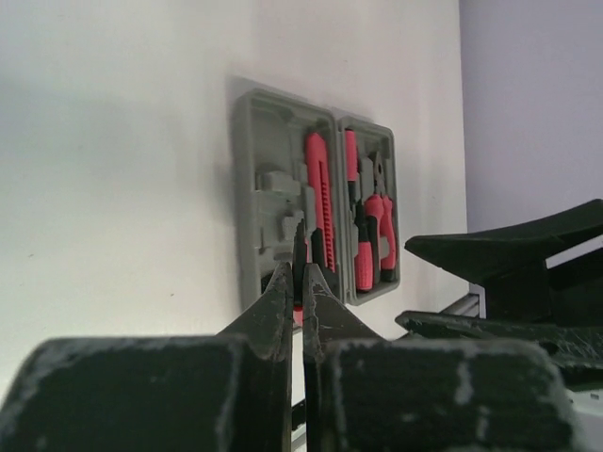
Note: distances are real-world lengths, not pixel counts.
Checking: how far is point (215, 124) from point (57, 249)? Roughly is fine. Tell me briefly.
Going straight from point (215, 124) to point (57, 249) covers 138 mm.

the depth at point (553, 236)? Roughly is fine. Tell me briefly.
The z-distance from the camera to point (553, 236) is 232 mm.

Say which is nearer to the lens: point (500, 257) or point (449, 181). Answer in a sentence.
Looking at point (500, 257) and point (449, 181), what sits nearer the lens is point (500, 257).

Compared with point (57, 249), is point (128, 288) closer to the camera? Reply YES or NO.
NO.

How far back from the lens is point (541, 98)? Roughly is fine. Tell me briefly.
The camera is separated from point (541, 98) by 738 mm.

